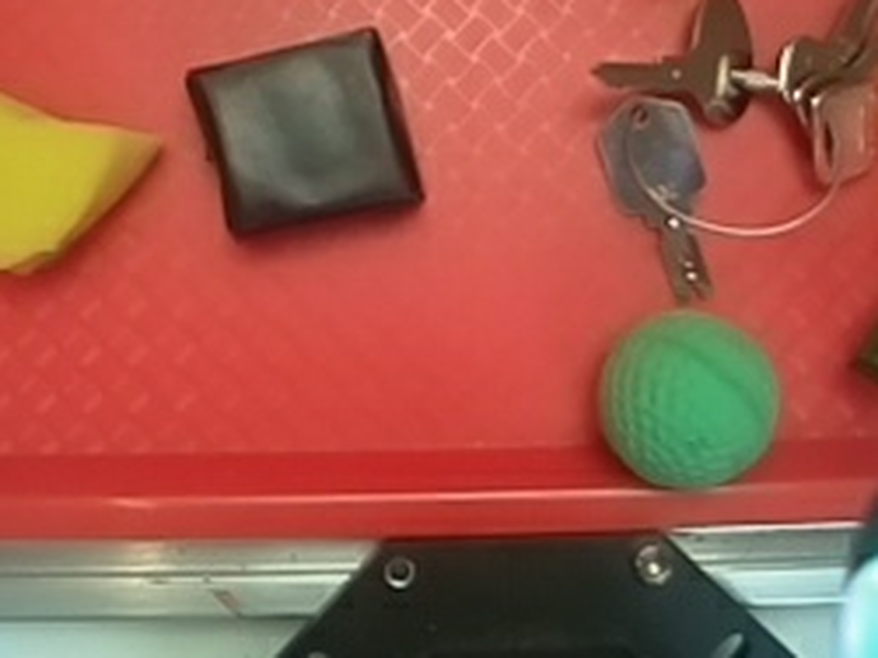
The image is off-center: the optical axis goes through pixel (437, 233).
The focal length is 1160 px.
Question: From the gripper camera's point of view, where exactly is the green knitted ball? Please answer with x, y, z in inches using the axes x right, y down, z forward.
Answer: 2.4, 1.5, 10.7

